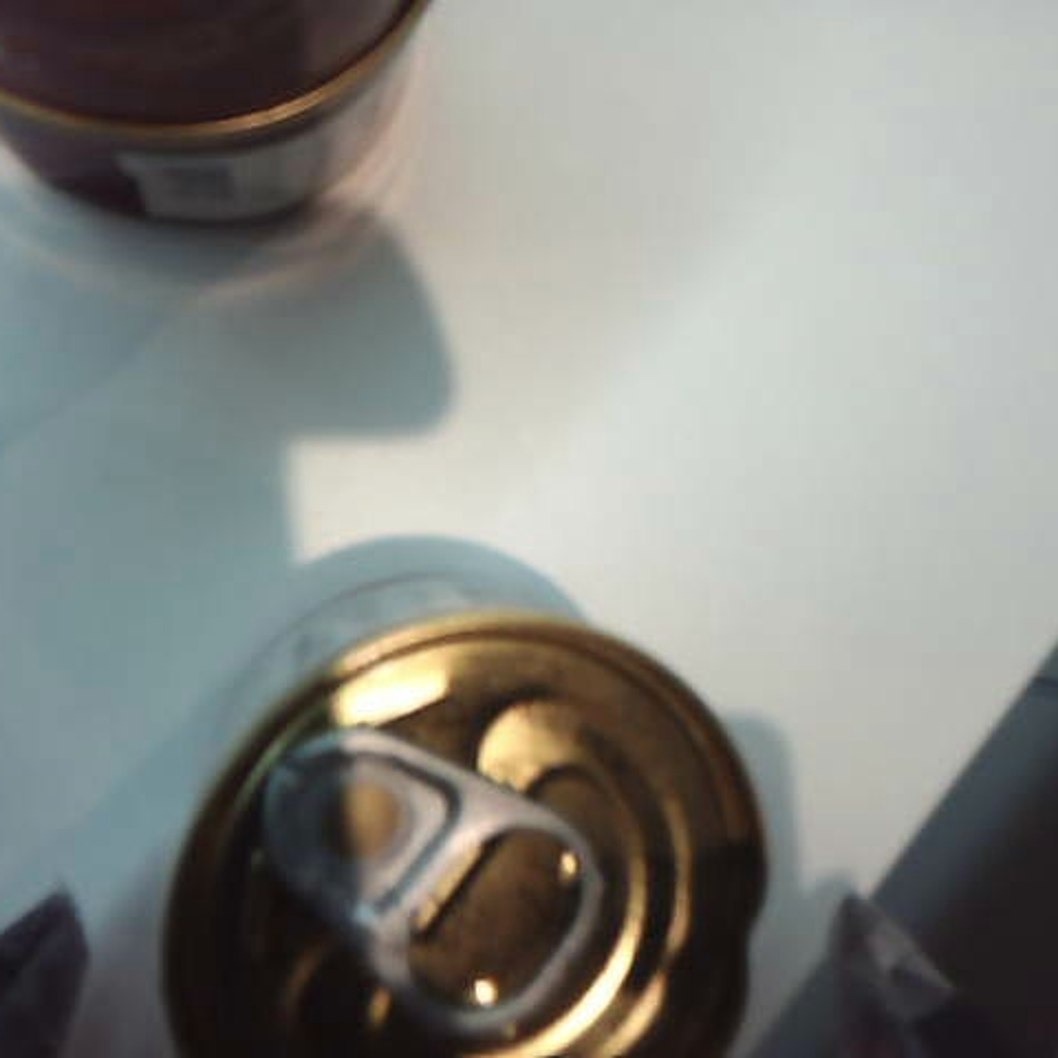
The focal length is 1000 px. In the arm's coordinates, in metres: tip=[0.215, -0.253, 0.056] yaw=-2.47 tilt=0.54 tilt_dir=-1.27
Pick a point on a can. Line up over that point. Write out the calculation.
Can: at (477, 838)
Going straight down, the gripper lands at: (454, 932)
Gap right in the picture ≈ 0.001 m
Gap up in the picture ≈ 0.012 m
Picture right, in the arm's axes = (cos(yaw), sin(yaw)) = (cos(-2.47), sin(-2.47)) = (-0.783, -0.622)
Picture up, in the arm's axes = (-sin(yaw), cos(yaw)) = (0.622, -0.783)
Move = gap right × picture right + gap up × picture up = 0.001 × (-0.783, -0.622) + 0.012 × (0.622, -0.783) = (0.007, -0.010) m
New position = tip + move = (0.215, -0.253) + (0.007, -0.010) = (0.222, -0.263) m
Distance to move = √(0.007² + (-0.010)²) = 0.012 m
Lined up to begin with (within 0.02 m)? 0.012 < 0.02, so yes
